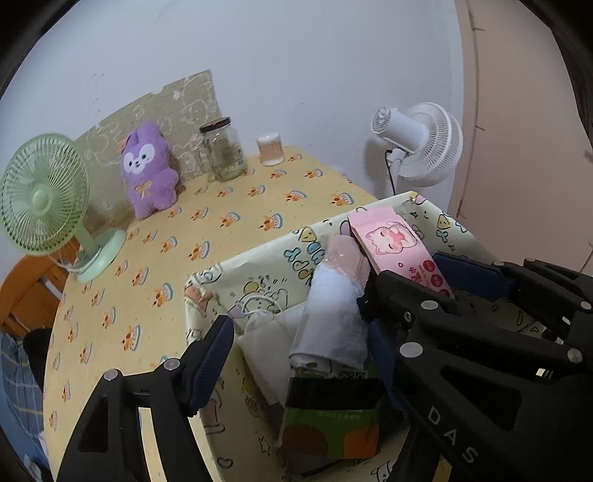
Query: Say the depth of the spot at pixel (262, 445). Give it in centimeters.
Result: Maybe 9.3 cm.
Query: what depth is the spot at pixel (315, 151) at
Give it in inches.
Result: Somewhere near 26.0 in.
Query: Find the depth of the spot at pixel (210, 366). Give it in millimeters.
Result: I'd say 78 mm.
